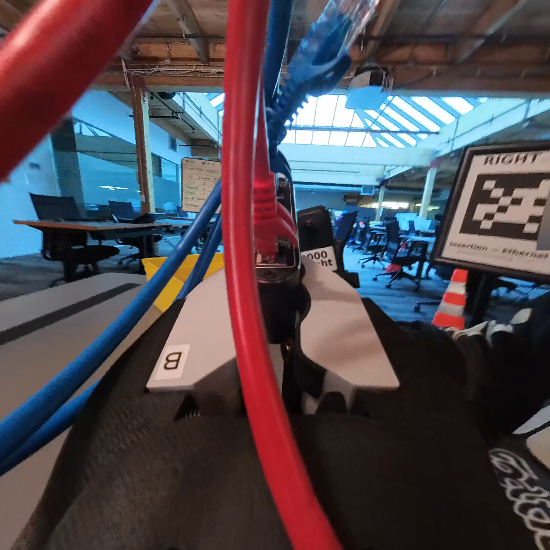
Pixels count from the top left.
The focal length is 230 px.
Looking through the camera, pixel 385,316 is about 0.3 ft away.
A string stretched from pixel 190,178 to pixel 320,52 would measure 5.1 ft.
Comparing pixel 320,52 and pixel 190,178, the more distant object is pixel 190,178.
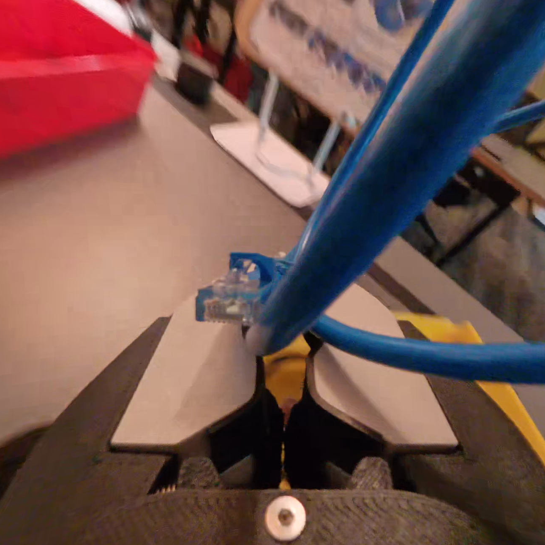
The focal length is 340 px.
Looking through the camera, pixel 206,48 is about 7.8 ft away.
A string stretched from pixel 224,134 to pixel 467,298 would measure 1.9 ft.
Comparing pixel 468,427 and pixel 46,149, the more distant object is pixel 46,149.
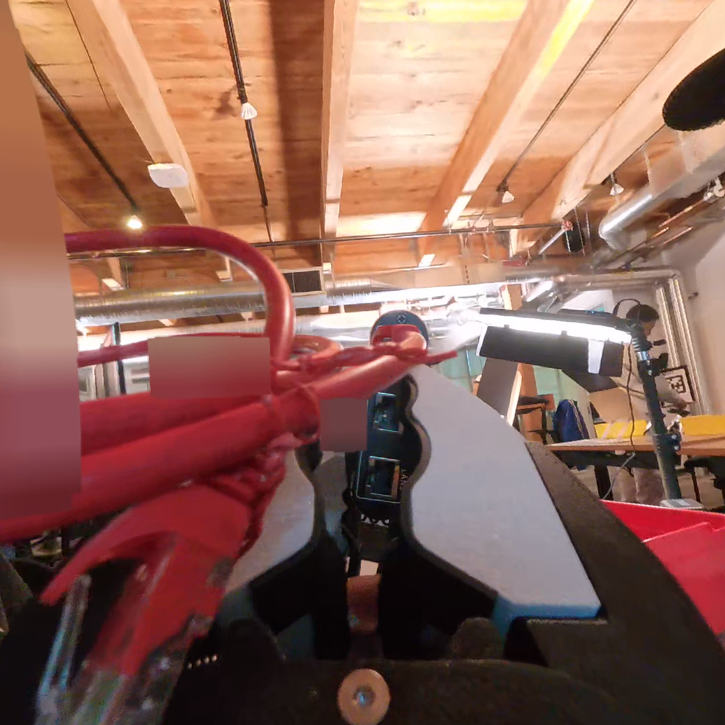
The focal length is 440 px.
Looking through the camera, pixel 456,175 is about 13.9 ft away.
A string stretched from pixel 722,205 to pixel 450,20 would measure 10.6 ft.
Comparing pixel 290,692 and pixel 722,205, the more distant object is pixel 722,205.
